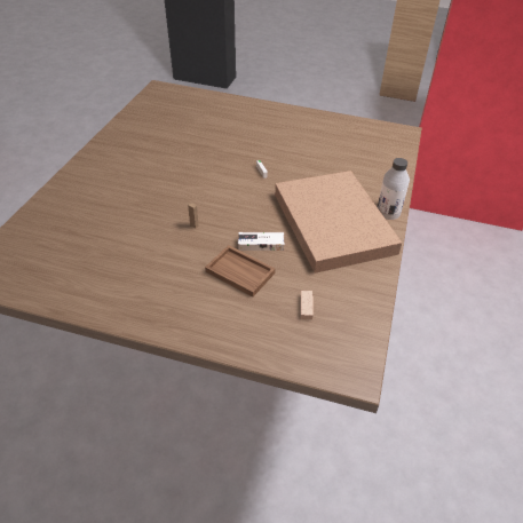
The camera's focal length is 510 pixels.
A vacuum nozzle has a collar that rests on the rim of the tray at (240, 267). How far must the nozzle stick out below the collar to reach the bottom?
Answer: approx. 0.9 cm
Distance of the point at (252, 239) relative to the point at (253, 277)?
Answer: approx. 9.3 cm
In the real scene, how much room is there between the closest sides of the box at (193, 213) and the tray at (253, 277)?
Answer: approx. 9.6 cm
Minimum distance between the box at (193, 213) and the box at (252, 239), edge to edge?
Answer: approx. 9.4 cm
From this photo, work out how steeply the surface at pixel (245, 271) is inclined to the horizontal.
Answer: approx. 0°
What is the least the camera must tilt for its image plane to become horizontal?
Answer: approx. 44°
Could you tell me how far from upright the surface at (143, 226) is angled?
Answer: approx. 90°
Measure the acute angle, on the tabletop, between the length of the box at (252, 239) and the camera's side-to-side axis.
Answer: approx. 0°
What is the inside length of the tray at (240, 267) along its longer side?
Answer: approx. 10.2 cm
